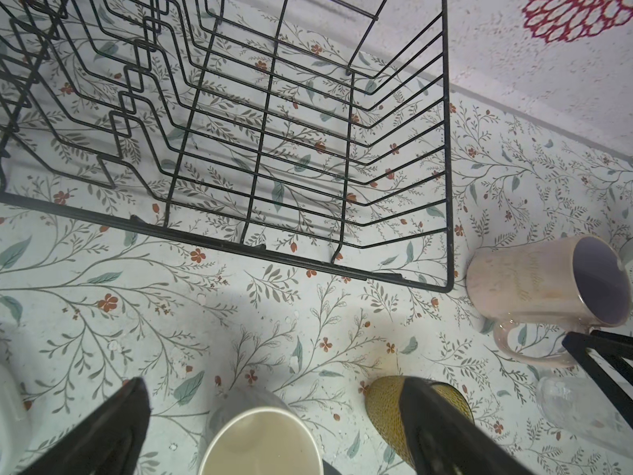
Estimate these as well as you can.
do i go right to grab the mug at (560, 283)?
Yes
How deep is the mug at (560, 283) relative to the fingertips, in the gripper's pointing direction? [centimetres] Leave out the unit.
15.4
